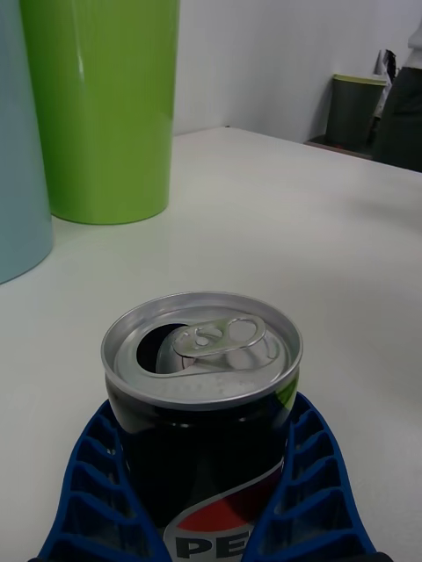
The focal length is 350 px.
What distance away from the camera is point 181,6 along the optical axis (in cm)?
59.7

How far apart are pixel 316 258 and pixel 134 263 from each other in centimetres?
18.0

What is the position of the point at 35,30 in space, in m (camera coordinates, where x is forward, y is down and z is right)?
(0.267, -0.197, -0.136)

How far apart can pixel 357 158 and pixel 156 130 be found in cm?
54.4

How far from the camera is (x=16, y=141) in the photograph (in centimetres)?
24.0

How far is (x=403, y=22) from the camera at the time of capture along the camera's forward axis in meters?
1.83

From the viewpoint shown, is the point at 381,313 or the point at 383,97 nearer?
the point at 381,313

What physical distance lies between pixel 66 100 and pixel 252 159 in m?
0.41

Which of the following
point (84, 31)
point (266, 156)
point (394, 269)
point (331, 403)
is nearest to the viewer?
point (331, 403)

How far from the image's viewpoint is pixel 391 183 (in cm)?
60.7

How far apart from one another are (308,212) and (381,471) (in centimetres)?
34.3

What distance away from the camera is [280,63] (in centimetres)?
96.4

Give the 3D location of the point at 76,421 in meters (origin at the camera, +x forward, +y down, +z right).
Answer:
(0.181, 0.074, -0.070)

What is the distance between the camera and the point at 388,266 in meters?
0.35

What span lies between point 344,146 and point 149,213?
1318 mm

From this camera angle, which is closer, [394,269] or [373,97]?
[394,269]

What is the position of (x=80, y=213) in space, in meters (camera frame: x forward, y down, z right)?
(0.357, -0.072, -0.134)

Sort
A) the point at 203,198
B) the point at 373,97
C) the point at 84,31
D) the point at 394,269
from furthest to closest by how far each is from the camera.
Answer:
1. the point at 373,97
2. the point at 203,198
3. the point at 394,269
4. the point at 84,31

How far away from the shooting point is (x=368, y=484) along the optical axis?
0.17m

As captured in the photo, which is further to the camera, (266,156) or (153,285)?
(266,156)

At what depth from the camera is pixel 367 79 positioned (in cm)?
132.4

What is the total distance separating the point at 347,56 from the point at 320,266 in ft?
4.74

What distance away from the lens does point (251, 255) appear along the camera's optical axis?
1.136 feet
